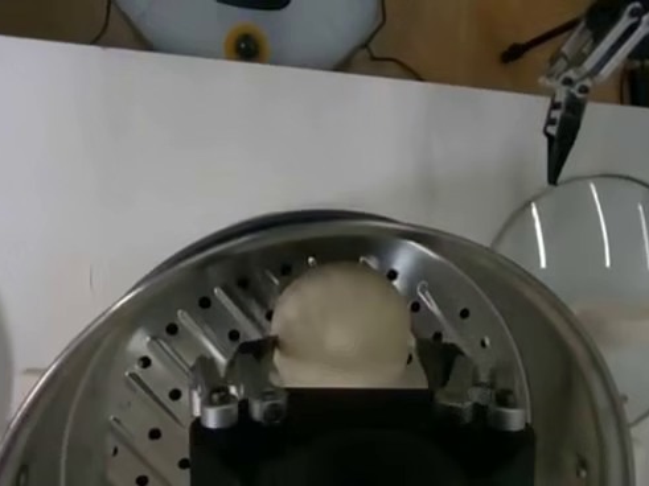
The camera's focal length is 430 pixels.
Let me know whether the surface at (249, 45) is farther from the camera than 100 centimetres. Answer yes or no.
No
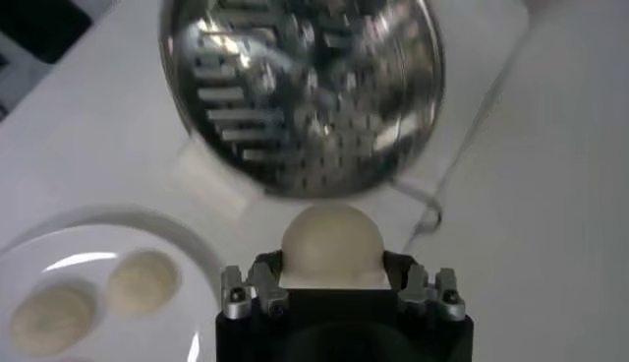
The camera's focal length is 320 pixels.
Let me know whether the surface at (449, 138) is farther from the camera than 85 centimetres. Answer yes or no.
No
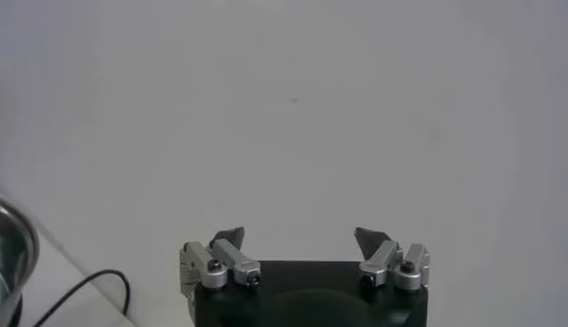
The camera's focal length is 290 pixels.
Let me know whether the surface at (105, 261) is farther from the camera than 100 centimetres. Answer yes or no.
No
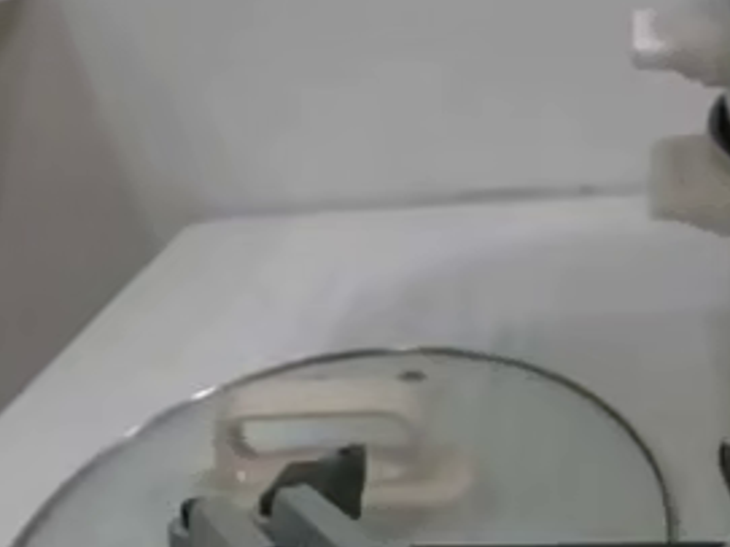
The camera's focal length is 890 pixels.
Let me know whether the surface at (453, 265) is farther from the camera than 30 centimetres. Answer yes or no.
Yes
